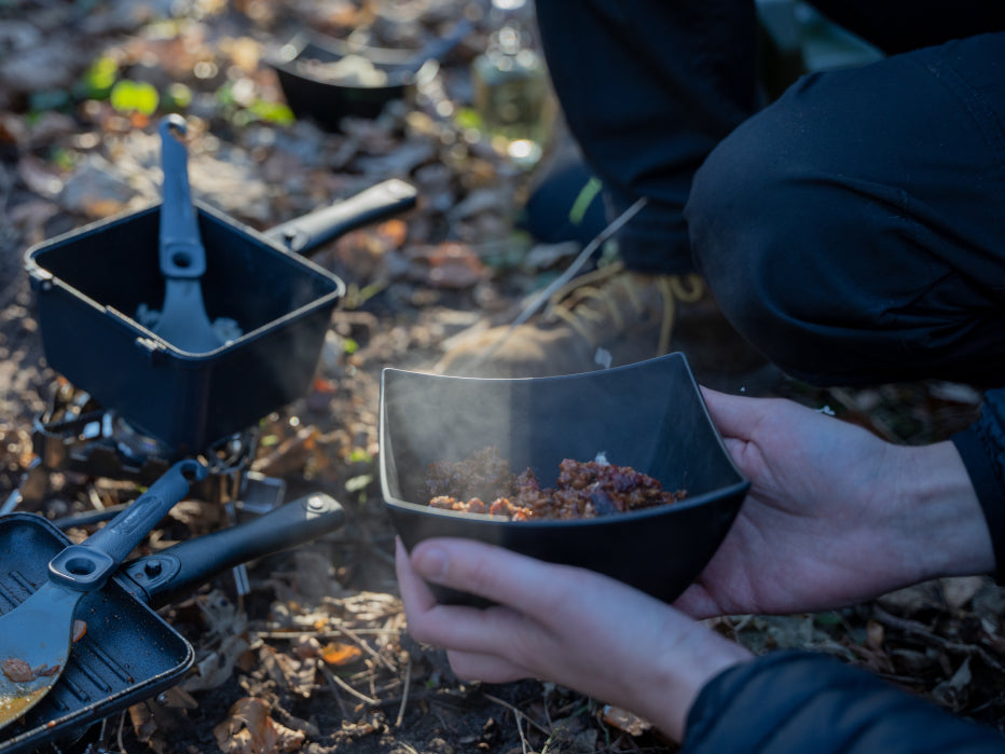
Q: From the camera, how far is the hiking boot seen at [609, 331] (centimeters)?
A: 80.6cm
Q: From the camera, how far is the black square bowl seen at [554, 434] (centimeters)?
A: 58.7cm
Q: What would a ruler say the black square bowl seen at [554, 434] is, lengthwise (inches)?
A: 6.8in
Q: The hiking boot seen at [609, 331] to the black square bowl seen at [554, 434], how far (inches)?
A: 9.5in
